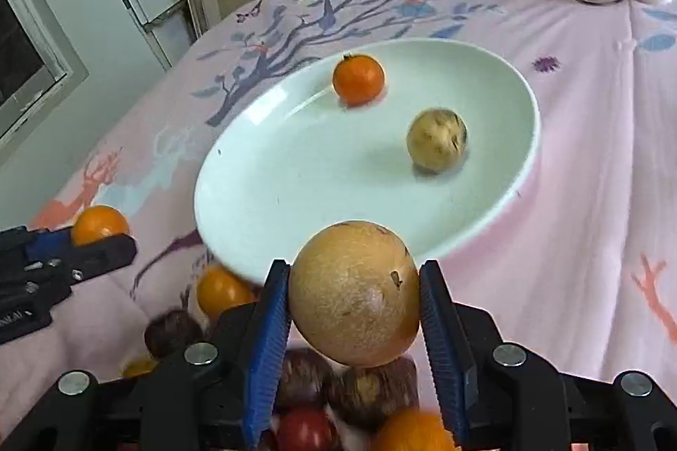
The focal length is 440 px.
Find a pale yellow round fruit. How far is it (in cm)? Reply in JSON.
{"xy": [352, 288], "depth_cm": 10.8}
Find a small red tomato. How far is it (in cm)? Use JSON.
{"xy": [305, 435], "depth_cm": 16.8}
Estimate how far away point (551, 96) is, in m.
0.317
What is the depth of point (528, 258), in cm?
22.4
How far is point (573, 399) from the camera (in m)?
0.064
